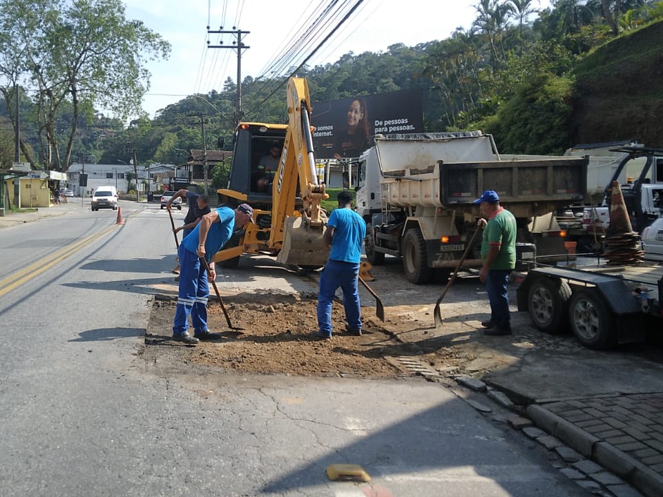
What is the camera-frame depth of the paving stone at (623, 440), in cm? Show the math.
Opposite edges: (607, 441), (635, 438)
Real size across the line of sight ≈ 18.8 cm
Apparent size = √((635 − 607)² + (441 − 438)²) = 28 px
Focal length ≈ 660 px
Distance from the camera = focal length × real size ÷ apparent size = 660 × 18.8 ÷ 28 = 443.1 cm
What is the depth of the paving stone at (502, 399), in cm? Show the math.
Opposite edges: (486, 388), (514, 408)
Real size across the line of sight ≈ 29.2 cm
Apparent size = √((514 − 486)² + (408 − 388)²) = 34 px
Distance from the camera = focal length × real size ÷ apparent size = 660 × 29.2 ÷ 34 = 566.8 cm
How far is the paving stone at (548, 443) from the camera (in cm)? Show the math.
Opposite edges: (535, 439), (561, 445)
Real size across the line of sight ≈ 18.9 cm
Apparent size = √((561 − 535)² + (445 − 439)²) = 27 px
Distance from the camera = focal length × real size ÷ apparent size = 660 × 18.9 ÷ 27 = 462.0 cm
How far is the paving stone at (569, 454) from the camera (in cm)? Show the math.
Opposite edges: (556, 447), (578, 461)
Real size across the line of sight ≈ 17.4 cm
Apparent size = √((578 − 556)² + (461 − 447)²) = 26 px
Distance from the camera = focal length × real size ÷ apparent size = 660 × 17.4 ÷ 26 = 441.7 cm
